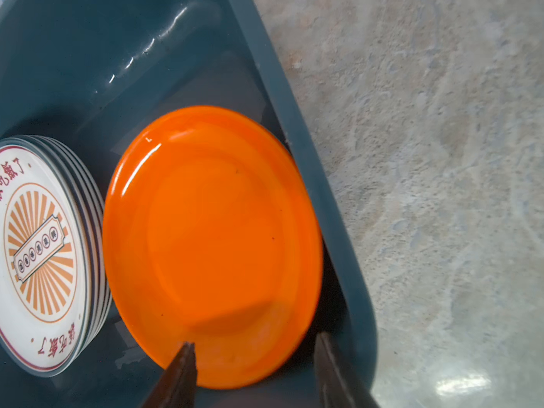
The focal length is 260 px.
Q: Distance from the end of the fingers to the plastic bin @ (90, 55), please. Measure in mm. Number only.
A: 215
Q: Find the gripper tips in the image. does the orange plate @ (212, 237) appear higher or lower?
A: higher
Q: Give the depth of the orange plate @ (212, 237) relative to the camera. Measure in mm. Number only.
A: 157
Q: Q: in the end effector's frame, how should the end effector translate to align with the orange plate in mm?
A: 26 to the left / 5 up
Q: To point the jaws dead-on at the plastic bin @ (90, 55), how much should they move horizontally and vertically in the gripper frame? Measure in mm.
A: 119 to the left / 98 up
